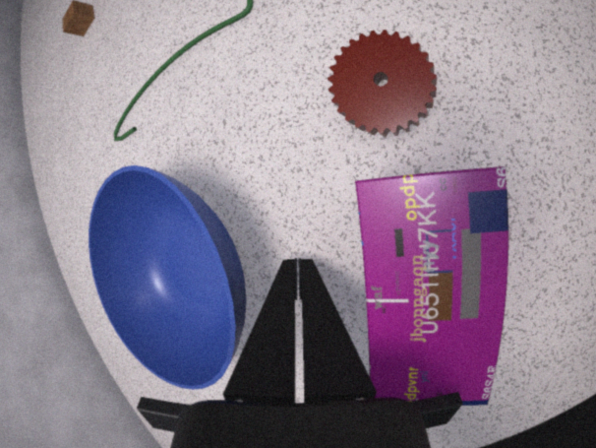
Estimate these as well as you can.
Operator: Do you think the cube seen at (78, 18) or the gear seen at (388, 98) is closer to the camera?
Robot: gear
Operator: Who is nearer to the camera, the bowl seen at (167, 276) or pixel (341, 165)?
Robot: pixel (341, 165)
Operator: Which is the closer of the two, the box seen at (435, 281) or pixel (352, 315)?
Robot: box seen at (435, 281)
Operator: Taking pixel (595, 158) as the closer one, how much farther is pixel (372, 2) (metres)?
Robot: 0.035
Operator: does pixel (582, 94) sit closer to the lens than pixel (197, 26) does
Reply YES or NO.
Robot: YES.
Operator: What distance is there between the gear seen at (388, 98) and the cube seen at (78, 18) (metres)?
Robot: 0.366
